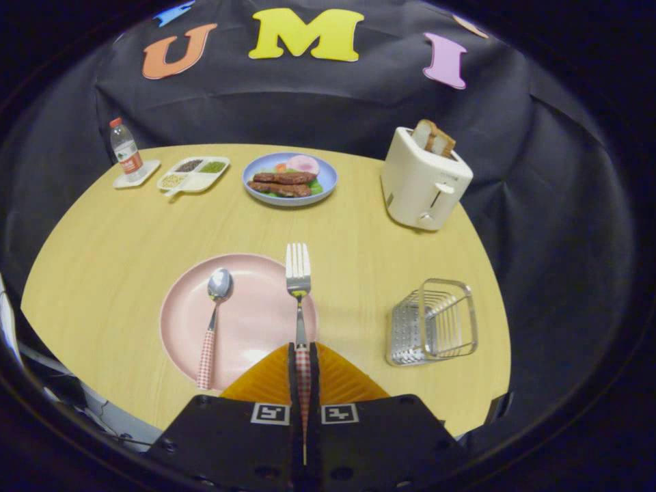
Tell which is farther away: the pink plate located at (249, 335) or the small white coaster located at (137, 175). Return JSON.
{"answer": "small white coaster"}

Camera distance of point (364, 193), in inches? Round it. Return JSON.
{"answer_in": 19}

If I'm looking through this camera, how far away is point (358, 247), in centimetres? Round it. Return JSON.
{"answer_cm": 37}

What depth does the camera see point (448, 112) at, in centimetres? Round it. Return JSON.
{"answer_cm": 52}

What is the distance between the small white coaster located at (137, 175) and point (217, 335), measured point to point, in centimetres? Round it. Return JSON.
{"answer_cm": 51}

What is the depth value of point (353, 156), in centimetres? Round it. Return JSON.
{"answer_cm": 60}

